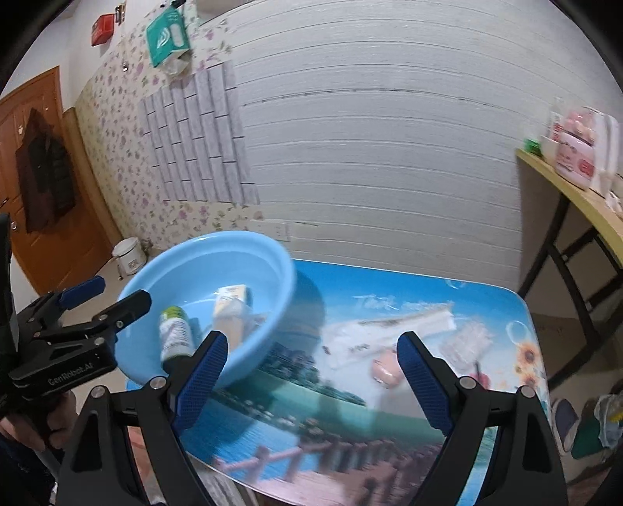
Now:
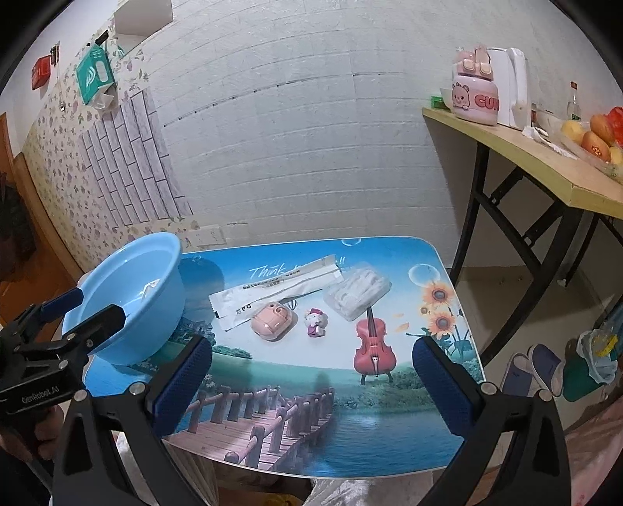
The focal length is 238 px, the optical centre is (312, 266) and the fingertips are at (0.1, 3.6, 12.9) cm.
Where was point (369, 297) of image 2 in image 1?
[481, 352]
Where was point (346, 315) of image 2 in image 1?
[461, 368]
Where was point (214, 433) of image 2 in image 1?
[316, 484]
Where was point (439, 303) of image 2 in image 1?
[528, 363]
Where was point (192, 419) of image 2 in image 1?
[290, 467]
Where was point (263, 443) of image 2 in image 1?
[373, 494]
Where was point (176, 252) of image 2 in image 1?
[288, 266]
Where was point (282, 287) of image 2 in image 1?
[400, 329]
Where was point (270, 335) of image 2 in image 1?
[393, 385]
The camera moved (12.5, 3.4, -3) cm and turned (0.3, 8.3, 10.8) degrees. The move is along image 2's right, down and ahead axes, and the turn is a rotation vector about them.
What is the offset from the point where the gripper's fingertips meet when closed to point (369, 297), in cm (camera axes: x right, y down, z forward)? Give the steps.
Same point in image 1: (481, 352)
Lens distortion: too large to triangulate
Depth by eye ≈ 28.9 cm
Right of the camera ≈ 7.1 cm
Down from the camera ≈ 3.9 cm
Offset = (right, down, depth) - fingertips = (7.1, 3.9, 28.9) - (0.1, 3.6, 12.9) = (7.0, 0.3, 16.0) cm
Between the fingers? no
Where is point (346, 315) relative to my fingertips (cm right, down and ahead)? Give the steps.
Same point in image 1: (461, 368)
Lens distortion: too large to triangulate
Depth by eye ≈ 28.2 cm
Right of the camera = (x - centre x) × depth / focal length = (346 - 312) × 28.2 / 238 = 4.0 cm
Down from the camera = (y - centre y) × depth / focal length = (315 - 266) × 28.2 / 238 = 5.8 cm
Offset = (right, down, depth) - fingertips = (4.0, 5.8, 28.2) - (0.1, 3.6, 12.9) = (3.9, 2.2, 15.3) cm
Between the fingers? no
